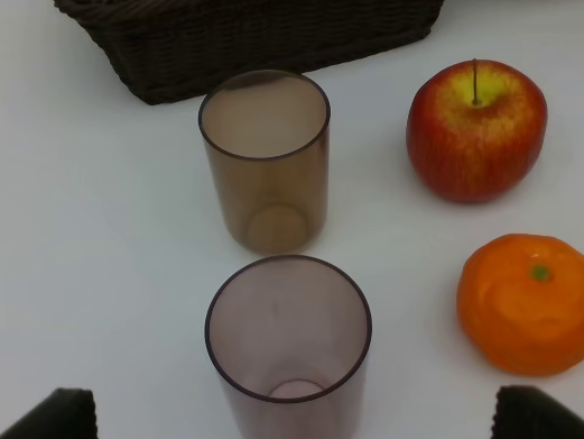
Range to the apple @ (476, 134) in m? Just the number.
0.409
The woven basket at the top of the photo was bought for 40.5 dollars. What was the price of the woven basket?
The woven basket cost 40.5 dollars.
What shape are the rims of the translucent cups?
The rims of the cups are round.
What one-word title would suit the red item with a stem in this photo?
Apple
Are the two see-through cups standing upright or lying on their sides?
Both cups are standing upright.
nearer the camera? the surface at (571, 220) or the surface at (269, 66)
surface at (571, 220)
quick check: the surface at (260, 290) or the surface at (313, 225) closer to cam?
surface at (260, 290)
